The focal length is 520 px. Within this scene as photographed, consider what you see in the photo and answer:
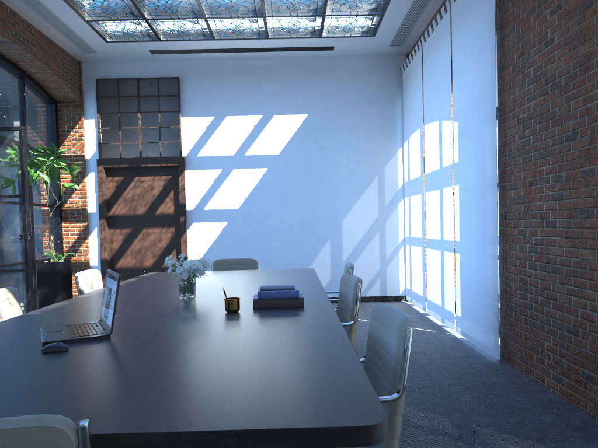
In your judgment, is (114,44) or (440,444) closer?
(440,444)

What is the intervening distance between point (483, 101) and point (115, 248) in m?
6.12

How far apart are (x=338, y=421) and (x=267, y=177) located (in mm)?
7331

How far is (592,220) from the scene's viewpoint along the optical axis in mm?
3273

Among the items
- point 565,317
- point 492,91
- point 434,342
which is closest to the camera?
point 565,317

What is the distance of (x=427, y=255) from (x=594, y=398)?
3.80 meters

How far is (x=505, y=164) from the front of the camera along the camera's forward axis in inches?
180

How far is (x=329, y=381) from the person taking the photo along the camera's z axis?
1571mm

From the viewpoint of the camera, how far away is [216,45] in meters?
7.70

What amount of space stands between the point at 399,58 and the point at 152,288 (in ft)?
19.9

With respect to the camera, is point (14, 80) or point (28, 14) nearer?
point (28, 14)

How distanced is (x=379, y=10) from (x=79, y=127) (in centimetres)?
495

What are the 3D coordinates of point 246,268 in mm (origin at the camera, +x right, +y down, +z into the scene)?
(-609, 277, 5959)

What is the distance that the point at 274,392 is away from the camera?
4.87 ft

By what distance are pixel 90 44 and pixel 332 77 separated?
3672 millimetres

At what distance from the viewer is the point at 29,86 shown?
7.55 meters

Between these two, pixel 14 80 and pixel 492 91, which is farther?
pixel 14 80

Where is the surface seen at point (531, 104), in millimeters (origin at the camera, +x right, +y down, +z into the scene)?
(1823, -1097, 4053)

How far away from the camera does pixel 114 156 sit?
327 inches

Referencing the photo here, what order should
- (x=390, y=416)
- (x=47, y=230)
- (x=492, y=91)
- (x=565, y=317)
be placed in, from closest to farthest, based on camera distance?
(x=390, y=416) → (x=565, y=317) → (x=492, y=91) → (x=47, y=230)

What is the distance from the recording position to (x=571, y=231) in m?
3.52

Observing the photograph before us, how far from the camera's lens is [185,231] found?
27.3ft

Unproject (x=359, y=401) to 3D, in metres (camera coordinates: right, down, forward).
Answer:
(0.16, 0.42, 1.39)
